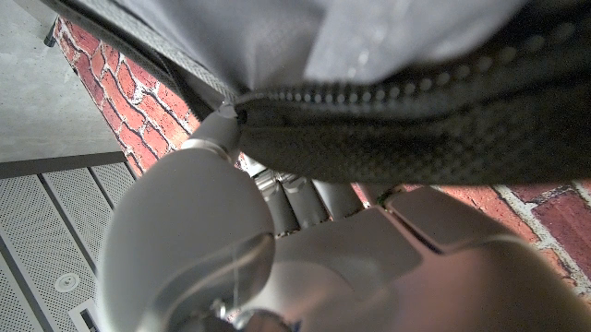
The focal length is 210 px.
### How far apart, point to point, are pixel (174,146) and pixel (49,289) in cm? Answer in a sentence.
The real-world distance between pixel (174,146) and pixel (49,289) is approximately 89.6 cm.

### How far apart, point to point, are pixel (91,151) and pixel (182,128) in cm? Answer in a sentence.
The real-world distance between pixel (91,151) and pixel (182,128) is approximately 113.0 cm.

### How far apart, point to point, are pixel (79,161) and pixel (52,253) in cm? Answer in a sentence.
The real-world distance between pixel (79,161) and pixel (52,253) is approximately 48.5 cm.

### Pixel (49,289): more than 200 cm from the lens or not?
nope

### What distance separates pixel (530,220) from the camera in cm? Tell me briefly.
In camera coordinates, pixel (530,220) has a depth of 33.3 cm.

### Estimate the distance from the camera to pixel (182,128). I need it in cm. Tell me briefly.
The image puts pixel (182,128) at a depth of 53.8 cm.

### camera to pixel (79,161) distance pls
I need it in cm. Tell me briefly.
The z-distance from the camera to pixel (79,161) is 116.7 cm.

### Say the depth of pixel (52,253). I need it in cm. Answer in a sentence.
Seen from the camera, pixel (52,253) lies at a depth of 90.5 cm.

